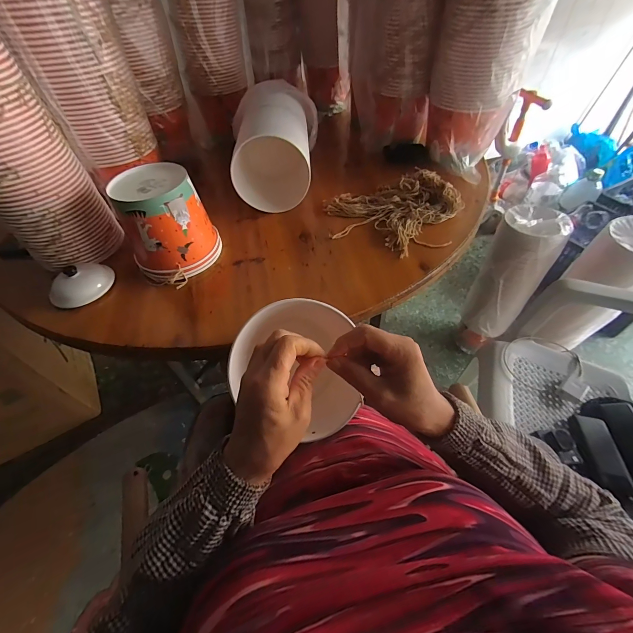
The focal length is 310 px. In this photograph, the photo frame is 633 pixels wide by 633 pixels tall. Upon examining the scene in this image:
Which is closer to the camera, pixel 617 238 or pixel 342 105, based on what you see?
pixel 617 238

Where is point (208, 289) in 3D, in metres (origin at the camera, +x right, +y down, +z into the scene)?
(-0.199, -0.050, 0.562)

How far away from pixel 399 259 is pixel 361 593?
1.624 feet

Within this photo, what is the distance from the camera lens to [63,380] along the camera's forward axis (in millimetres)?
1078

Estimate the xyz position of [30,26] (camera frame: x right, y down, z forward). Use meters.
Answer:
(-0.416, -0.422, 0.435)

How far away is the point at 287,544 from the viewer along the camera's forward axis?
0.225 metres

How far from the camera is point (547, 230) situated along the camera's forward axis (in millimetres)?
836

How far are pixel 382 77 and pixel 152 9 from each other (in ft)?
1.740

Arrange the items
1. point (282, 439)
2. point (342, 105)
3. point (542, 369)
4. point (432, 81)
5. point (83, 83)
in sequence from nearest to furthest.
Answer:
point (282, 439)
point (83, 83)
point (432, 81)
point (542, 369)
point (342, 105)

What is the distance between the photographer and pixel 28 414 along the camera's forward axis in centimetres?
101.4

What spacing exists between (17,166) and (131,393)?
1049mm

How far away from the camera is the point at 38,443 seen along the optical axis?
110.7 centimetres

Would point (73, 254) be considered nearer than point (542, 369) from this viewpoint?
Yes

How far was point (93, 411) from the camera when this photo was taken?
1208 mm

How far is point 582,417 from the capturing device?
749mm

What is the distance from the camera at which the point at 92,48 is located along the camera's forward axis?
480 mm

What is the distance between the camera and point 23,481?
1090 mm

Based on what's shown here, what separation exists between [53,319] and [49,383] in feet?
2.273

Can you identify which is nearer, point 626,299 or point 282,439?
point 282,439

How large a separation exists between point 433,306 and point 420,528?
134.6cm

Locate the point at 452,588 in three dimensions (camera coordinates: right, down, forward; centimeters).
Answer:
(8.1, 16.2, 18.9)

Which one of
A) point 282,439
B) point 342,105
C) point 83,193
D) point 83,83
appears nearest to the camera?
point 282,439

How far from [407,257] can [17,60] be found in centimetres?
68.8
